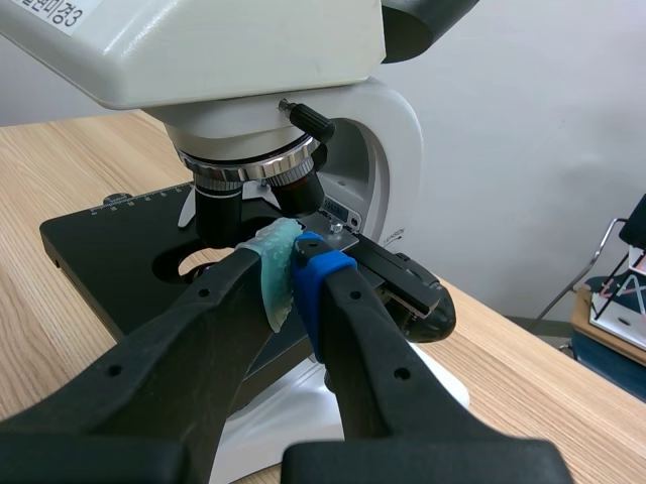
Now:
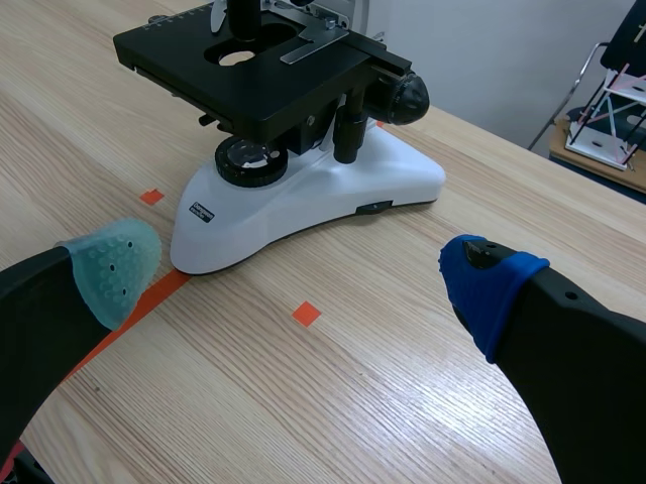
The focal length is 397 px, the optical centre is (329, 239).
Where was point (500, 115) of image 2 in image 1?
[514, 272]
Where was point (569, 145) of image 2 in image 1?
[594, 320]
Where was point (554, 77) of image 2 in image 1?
[570, 242]
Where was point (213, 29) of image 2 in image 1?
[180, 223]
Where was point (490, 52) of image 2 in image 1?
[504, 212]
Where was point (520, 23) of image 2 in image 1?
[534, 189]
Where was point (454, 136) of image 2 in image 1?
[477, 328]
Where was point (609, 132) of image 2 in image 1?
[637, 309]
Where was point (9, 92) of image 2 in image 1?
out of view
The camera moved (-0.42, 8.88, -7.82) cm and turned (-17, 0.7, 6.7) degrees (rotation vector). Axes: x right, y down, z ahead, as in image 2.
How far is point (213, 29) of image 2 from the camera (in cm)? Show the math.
Same point in image 1: (180, 223)
Lens distortion: small
Corrected for the turn = (180, 223) rotated by (17, -0.7, -6.7) degrees = (158, 119)
Parallax in y = 119 - 29 = 90 px
Pixels from centre = 119 - 239 = -120 px
Depth = (focal length * move down - pixels from centre * move ahead) / parallax = (397 * 8.88 - (-120) * (-7.82)) / 90 = (3525.36 - 938.4) / 90 = 2586.96 / 90 = 28.7 cm
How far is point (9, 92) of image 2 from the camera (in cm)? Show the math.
Same point in image 1: out of view, so can't triangulate
Depth: about 51.1 cm
